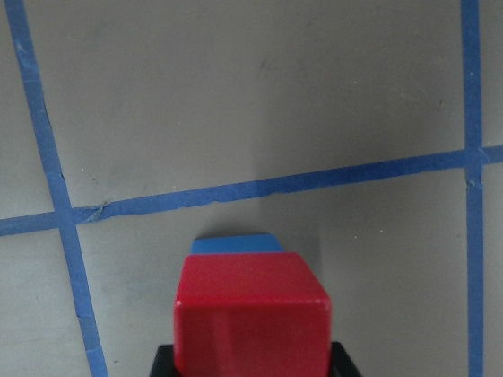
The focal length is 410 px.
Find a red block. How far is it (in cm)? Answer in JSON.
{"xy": [253, 311], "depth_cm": 12.9}
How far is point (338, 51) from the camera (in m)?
0.223
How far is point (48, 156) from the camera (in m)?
0.231
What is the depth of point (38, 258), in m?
0.244
